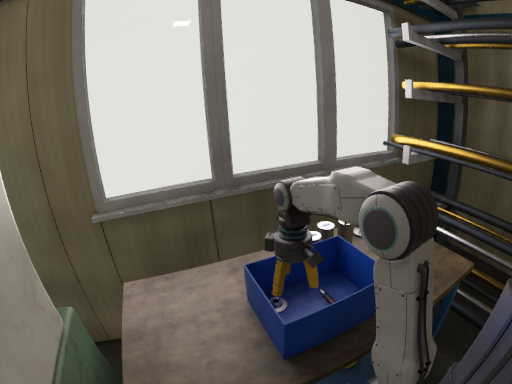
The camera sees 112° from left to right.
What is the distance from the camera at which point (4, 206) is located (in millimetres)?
428

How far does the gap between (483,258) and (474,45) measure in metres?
2.211

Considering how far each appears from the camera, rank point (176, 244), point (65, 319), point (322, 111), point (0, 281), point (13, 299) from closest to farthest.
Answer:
point (0, 281), point (13, 299), point (65, 319), point (176, 244), point (322, 111)

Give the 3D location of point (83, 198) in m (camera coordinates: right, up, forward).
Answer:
(-0.998, -0.038, 1.287)

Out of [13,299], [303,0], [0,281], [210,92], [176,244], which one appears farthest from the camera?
[303,0]

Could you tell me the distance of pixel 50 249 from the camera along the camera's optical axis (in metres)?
1.268

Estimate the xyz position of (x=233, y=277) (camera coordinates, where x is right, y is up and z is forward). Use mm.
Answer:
(-94, -358, 1053)

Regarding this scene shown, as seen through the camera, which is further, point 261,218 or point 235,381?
point 261,218

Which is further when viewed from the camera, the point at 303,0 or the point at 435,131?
the point at 303,0

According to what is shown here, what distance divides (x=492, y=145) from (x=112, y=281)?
3489 millimetres

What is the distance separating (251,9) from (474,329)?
5.434m

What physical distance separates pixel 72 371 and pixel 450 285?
138.7 centimetres

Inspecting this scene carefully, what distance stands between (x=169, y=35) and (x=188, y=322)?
14.174 feet

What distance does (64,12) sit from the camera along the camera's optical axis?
0.919 metres

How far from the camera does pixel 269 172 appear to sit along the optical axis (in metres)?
1.690

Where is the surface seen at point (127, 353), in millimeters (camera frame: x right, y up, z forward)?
(-415, -522, 662)

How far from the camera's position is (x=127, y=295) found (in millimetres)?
937

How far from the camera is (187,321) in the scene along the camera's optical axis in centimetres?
81.8

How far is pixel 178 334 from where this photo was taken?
0.759 metres

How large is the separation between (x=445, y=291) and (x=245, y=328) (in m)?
0.793

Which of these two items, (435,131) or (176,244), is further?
(435,131)

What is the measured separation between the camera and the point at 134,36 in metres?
3.419

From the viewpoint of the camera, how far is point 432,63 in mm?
2047
